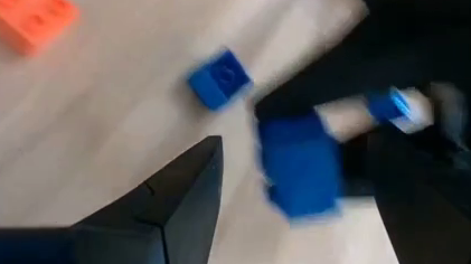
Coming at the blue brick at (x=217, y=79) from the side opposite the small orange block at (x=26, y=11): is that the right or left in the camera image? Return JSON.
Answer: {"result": "right"}
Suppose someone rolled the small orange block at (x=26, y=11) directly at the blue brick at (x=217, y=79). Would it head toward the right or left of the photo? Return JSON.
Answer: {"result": "right"}
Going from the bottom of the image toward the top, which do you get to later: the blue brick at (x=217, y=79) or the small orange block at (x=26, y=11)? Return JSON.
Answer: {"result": "the small orange block"}
